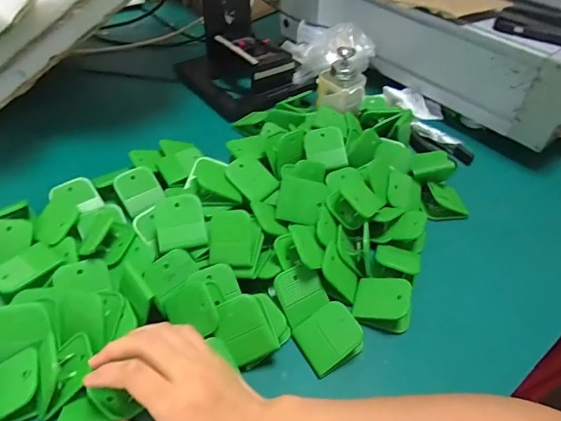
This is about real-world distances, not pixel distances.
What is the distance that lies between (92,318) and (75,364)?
37mm

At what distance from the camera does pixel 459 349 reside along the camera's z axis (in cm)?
87.9

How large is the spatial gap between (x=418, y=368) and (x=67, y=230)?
0.881 metres

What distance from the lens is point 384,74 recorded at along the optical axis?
0.673 m

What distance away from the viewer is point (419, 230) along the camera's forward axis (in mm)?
437

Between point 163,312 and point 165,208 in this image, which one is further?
point 165,208

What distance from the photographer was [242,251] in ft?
1.262

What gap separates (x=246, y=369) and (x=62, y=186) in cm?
29.7

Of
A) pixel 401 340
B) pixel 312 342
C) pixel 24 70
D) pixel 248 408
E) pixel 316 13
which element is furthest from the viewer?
pixel 401 340

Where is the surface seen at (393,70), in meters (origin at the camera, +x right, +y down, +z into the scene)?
(0.189, -0.235, 0.656)

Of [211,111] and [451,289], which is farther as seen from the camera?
[451,289]

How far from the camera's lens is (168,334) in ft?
0.949

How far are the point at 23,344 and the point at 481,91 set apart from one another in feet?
2.031

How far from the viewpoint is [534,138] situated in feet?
1.713

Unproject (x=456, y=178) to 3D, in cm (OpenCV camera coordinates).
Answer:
(31.1, -5.6, 69.1)

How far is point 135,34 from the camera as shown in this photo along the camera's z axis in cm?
81.3

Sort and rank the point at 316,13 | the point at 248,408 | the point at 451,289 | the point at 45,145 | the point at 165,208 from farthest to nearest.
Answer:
the point at 451,289 > the point at 316,13 > the point at 45,145 > the point at 165,208 > the point at 248,408

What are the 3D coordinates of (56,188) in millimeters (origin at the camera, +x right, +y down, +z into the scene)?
(-255, -25, 453)

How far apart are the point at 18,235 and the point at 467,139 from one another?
608 millimetres

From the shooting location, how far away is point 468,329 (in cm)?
84.7

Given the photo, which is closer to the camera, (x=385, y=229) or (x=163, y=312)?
(x=163, y=312)

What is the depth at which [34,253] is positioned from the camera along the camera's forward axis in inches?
15.57

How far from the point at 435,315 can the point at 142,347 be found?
0.783 m
